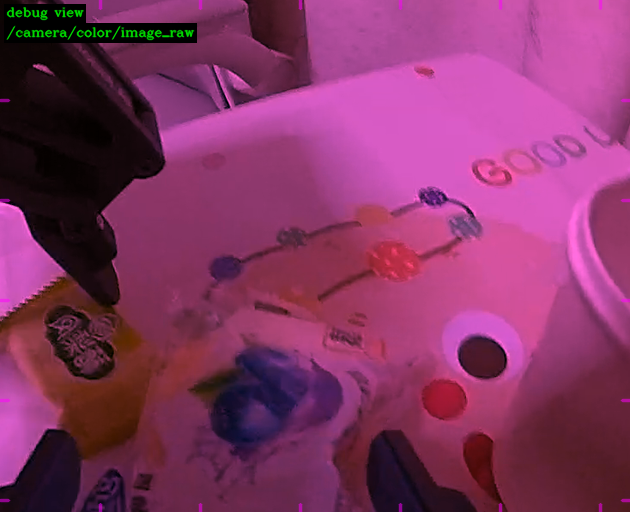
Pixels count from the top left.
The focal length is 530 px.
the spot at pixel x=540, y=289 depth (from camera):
19.1 centimetres
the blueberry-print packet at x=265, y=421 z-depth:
9.9 centimetres
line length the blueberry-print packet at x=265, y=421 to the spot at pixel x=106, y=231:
7.6 centimetres
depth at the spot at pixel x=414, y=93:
29.4 centimetres
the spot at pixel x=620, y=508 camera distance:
8.0 centimetres
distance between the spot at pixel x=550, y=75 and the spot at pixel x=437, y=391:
24.3 centimetres
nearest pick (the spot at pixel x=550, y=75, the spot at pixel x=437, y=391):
The spot at pixel x=437, y=391
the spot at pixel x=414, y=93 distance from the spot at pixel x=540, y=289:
15.0 centimetres
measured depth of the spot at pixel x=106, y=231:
14.1 centimetres
